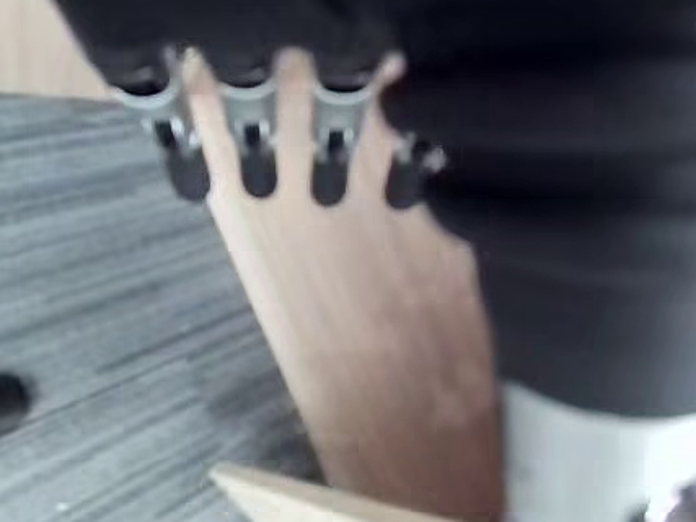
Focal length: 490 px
Which is more close to camera, the surface at (x=553, y=503) or the surface at (x=367, y=349)?
a: the surface at (x=553, y=503)
b: the surface at (x=367, y=349)
-> a
Which is closer: the surface at (x=67, y=180), the surface at (x=422, y=420)?
a: the surface at (x=67, y=180)
b: the surface at (x=422, y=420)
-> a
Which is closer to the camera if you compare the surface at (x=222, y=345) and the surface at (x=222, y=62)?
a: the surface at (x=222, y=345)
b: the surface at (x=222, y=62)
-> b
How far away does the surface at (x=633, y=229) sit from the point where this was shot?
a: 48mm
b: 13mm
c: 32mm
d: 21mm
-> a
